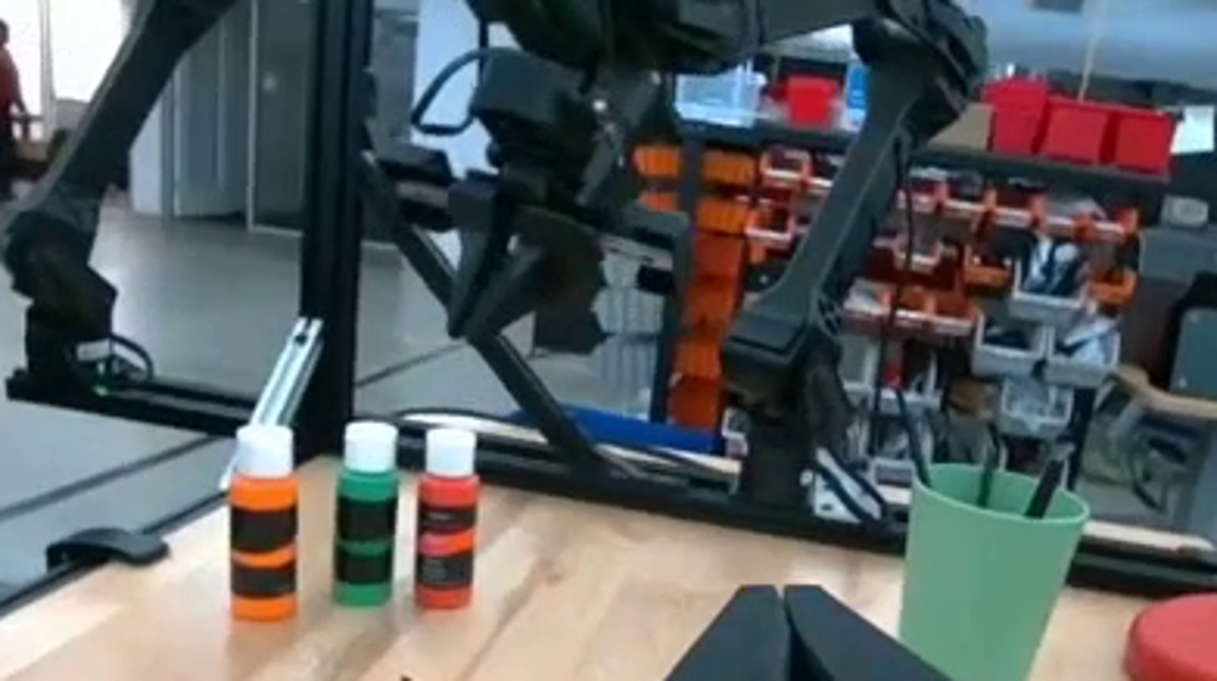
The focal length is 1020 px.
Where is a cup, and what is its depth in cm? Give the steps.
Location: (988, 555)
Edges: (907, 557), (1055, 606)
Span in pixels = √((1055 − 907)² + (606 − 557)²) = 156 px
True span ≈ 7.4 cm
Distance from the camera = focal length × true span ÷ span in pixels = 1020 × 7.4 ÷ 156 = 48.4 cm
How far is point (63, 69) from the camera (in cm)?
463.1
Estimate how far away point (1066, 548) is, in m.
0.484
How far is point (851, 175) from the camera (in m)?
0.753
